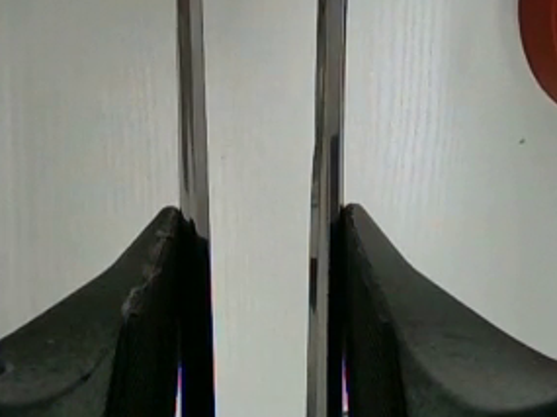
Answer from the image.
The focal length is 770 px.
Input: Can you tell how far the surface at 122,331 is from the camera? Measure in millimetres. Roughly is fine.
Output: 87 mm
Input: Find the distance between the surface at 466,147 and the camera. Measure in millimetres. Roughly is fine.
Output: 353 mm
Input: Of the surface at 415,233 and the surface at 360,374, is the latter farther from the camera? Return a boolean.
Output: False
